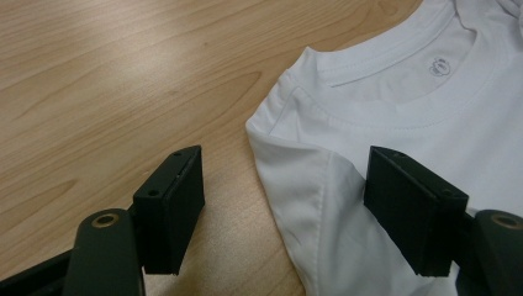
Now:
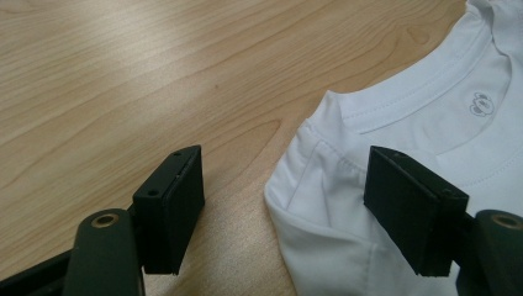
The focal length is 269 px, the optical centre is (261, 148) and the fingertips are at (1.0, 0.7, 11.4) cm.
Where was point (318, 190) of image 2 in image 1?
[293, 128]
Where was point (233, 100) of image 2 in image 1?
[220, 55]
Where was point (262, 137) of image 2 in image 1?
[244, 85]
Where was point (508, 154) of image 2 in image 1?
[458, 105]
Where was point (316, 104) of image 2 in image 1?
[294, 59]
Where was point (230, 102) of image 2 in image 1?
[217, 57]
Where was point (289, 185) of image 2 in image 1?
[268, 122]
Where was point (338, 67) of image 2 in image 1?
[315, 31]
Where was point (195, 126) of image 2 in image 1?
[185, 75]
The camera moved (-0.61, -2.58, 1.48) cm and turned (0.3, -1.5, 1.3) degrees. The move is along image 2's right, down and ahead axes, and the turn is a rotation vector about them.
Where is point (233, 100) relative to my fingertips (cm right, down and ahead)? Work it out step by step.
Same point in image 1: (220, 55)
Lens distortion: small
Without the rotation = (220, 55) rotated by (-0.3, 1.5, -1.3) degrees = (225, 58)
Shift in y = 58 - 100 = -42 px
Pixels from centre = 58 - 148 = -90 px
Depth = (focal length · move down - pixels from centre · move ahead) / shift = (269 · (-2.58) - (-90) · 1.48) / (-42) = (-694.02 - (-133.2)) / (-42) = -560.82 / (-42) = 13.4 cm
Right of the camera = (x - centre x) · depth / focal length = (233 - 261) · 13.4 / 269 = -1.4 cm
Down from the camera = (y - centre y) · depth / focal length = (100 - 148) · 13.4 / 269 = -2.4 cm
Offset = (right, down, depth) - fingertips = (-1.4, -2.4, 13.4) - (1.0, 0.7, 11.4) = (-2.4, -3.1, 2.0) cm
Between the fingers? no
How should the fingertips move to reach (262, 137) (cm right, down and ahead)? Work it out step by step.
Same point in image 1: (244, 85)
Lens distortion: small
Without the rotation = (244, 85) rotated by (-0.3, 1.5, -1.3) degrees = (250, 87)
Shift in y = 87 - 137 = -50 px
Pixels from centre = 87 - 148 = -61 px
Depth = (focal length · move down - pixels from centre · move ahead) / shift = (269 · (-2.58) - (-61) · 1.48) / (-50) = (-694.02 - (-90.28)) / (-50) = -603.74 / (-50) = 12.1 cm
Right of the camera = (x - centre x) · depth / focal length = (262 - 261) · 12.1 / 269 = 0.0 cm
Down from the camera = (y - centre y) · depth / focal length = (137 - 148) · 12.1 / 269 = -0.5 cm
Offset = (right, down, depth) - fingertips = (0.0, -0.5, 12.1) - (1.0, 0.7, 11.4) = (-1.0, -1.2, 0.7) cm
Between the fingers? maybe
